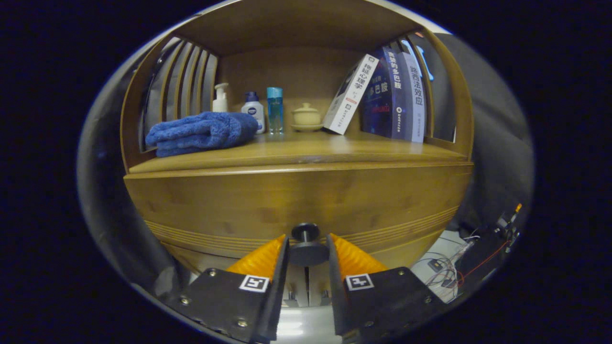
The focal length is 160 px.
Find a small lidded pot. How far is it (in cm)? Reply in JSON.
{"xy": [306, 116], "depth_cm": 33.5}
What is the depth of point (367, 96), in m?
0.35
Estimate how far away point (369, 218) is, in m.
0.15
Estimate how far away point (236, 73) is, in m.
0.34
